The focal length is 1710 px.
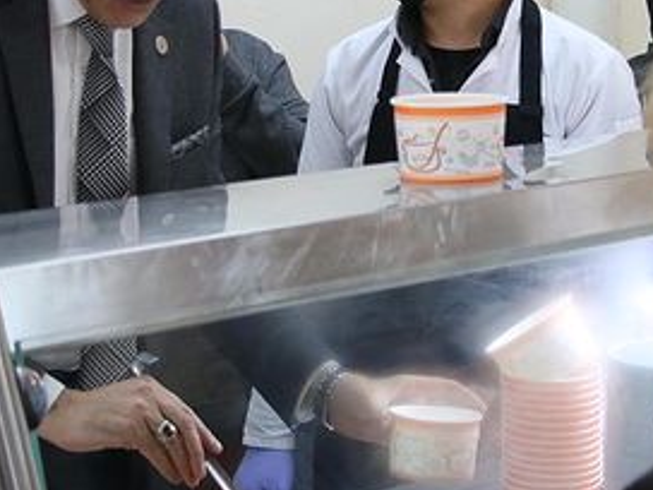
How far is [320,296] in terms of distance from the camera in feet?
5.22

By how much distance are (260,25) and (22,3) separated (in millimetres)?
1594

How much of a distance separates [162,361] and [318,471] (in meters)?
0.46

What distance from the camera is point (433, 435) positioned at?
212 centimetres

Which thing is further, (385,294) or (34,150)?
(34,150)

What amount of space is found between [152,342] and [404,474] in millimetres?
586

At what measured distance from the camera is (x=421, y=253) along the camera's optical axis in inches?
64.9

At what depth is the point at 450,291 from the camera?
6.31 ft

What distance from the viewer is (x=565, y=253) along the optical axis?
1.86 metres

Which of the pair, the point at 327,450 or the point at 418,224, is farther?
the point at 327,450

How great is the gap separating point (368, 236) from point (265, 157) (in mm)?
1525

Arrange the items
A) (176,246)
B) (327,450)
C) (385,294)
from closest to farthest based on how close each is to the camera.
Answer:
1. (176,246)
2. (385,294)
3. (327,450)

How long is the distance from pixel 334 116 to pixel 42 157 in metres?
0.98

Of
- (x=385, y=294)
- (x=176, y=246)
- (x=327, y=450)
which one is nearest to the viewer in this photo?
(x=176, y=246)

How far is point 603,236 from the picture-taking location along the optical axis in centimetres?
185

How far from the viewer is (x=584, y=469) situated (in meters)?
2.03

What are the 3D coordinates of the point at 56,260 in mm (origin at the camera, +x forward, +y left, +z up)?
(1403, 217, -12)

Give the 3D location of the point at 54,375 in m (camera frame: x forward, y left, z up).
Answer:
(1.56, 0.24, -0.12)

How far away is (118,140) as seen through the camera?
7.75 feet

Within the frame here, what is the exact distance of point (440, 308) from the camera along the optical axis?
1.95m

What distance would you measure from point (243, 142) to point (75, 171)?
74 cm

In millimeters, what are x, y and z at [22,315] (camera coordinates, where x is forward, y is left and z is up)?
(1370, 238, -55)
